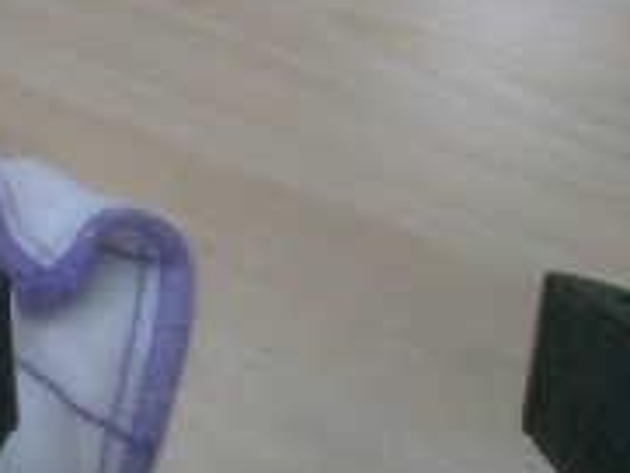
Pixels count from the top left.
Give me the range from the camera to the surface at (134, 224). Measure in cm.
Around 17.0 centimeters.
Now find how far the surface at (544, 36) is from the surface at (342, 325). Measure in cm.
My estimate is 11.1 centimeters.
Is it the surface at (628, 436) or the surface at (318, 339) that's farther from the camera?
The surface at (318, 339), by depth.
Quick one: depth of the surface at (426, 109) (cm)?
Maybe 20.4 centimeters.
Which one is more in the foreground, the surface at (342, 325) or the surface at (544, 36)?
It's the surface at (342, 325).
